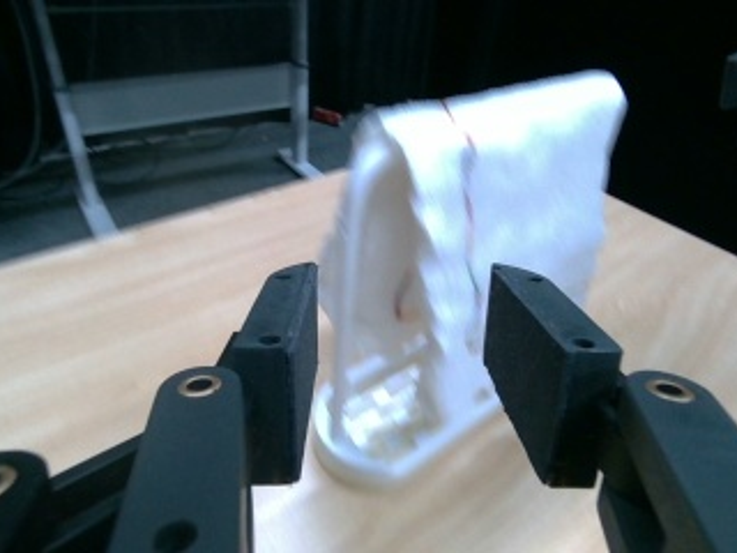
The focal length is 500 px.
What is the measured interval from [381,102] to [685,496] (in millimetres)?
2649

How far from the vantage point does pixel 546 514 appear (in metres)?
0.274

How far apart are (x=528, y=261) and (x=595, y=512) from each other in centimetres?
15.1

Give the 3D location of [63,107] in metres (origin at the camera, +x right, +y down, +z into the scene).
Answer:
(-0.853, -0.473, 1.364)

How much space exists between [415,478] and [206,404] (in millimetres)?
246

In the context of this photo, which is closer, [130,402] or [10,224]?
[130,402]

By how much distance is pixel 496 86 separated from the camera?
1.451m

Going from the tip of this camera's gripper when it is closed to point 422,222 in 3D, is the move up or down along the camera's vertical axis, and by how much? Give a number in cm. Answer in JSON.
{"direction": "up", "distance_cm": 2.8}

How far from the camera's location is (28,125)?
1653 millimetres

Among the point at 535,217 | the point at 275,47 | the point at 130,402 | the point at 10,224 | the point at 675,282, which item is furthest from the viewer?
the point at 275,47

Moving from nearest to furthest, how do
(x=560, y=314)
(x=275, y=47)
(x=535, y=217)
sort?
(x=560, y=314) < (x=535, y=217) < (x=275, y=47)

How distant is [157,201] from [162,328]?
1457 millimetres

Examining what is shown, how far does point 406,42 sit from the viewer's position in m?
2.435

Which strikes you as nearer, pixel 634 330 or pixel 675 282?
pixel 634 330

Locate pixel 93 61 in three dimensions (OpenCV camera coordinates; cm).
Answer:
(-91.2, -71.4, 162.1)

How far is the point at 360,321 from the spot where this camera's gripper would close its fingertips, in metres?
0.105

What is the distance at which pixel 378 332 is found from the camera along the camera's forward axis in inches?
8.95

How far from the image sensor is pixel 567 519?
0.895 ft

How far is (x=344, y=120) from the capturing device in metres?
2.406

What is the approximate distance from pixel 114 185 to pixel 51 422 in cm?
164.5

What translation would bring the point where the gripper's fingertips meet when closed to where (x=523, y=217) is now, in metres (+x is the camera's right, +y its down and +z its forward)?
(0.063, -0.034, 0.113)

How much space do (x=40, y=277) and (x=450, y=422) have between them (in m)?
0.329

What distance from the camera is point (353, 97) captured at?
7.963 ft

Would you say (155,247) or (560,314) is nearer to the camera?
(560,314)

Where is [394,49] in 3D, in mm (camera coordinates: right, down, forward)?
(126, -1097, 2416)

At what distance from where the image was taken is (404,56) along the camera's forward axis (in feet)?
8.093

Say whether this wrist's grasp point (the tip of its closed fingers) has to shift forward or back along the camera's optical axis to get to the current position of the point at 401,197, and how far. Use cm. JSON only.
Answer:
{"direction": "forward", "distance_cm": 7.5}
